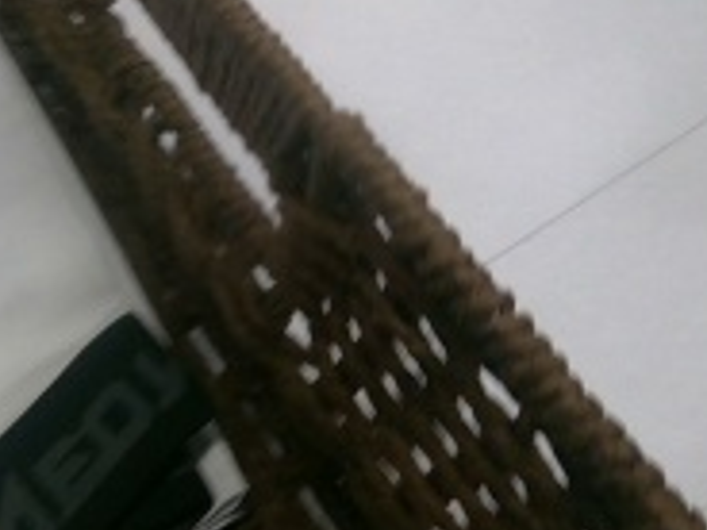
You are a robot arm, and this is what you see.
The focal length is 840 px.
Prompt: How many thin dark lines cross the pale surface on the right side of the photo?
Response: One thin dark line crosses the pale surface on the right.

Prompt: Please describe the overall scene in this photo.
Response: A brown woven structure with many small gaps runs diagonally across a slightly blurred view. A dark item bearing partly visible grey lettering appears at the lower left. The surfaces on either side of the weave are pale and largely plain.

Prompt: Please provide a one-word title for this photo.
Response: Wickerwork

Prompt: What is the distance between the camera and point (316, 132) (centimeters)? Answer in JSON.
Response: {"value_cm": 14}

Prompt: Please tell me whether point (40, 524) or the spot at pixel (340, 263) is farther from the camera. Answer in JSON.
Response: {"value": "point (40, 524)"}

